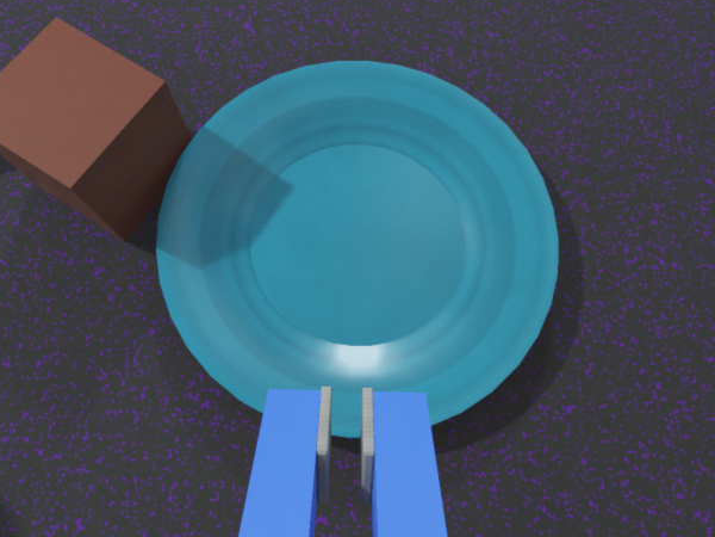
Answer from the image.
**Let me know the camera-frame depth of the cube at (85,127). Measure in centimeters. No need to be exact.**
Around 21 cm.

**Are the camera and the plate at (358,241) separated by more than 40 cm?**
Nope

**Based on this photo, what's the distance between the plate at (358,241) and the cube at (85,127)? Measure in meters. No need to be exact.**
Around 0.12 m, point to point.

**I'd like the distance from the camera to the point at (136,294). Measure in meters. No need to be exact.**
About 0.25 m from the camera.

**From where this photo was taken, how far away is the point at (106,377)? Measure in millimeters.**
236 mm.

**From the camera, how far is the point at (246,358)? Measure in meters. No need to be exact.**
Its depth is about 0.23 m.

